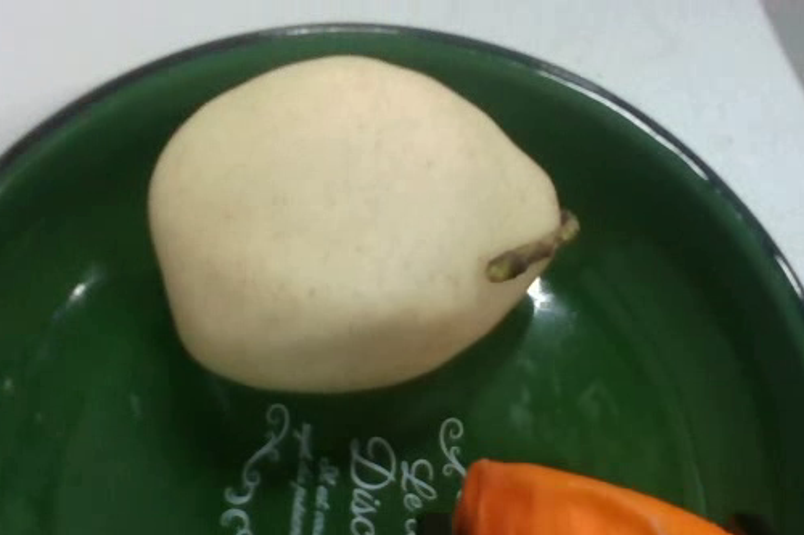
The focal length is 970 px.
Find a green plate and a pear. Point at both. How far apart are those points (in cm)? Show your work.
Green plate: at (41, 532), depth ≈ 24.0 cm
Pear: at (340, 225), depth ≈ 20.0 cm
Gap in the image plane ≈ 10.3 cm
Depth gap = 24.0 - 20.0 = 4.0 cm
Total distance = √(gap in the image plane² + depth gap²) = √(10.3² + 4.0²) = 11.0 cm
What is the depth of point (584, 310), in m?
0.261
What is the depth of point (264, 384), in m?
0.223
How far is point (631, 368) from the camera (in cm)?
25.8
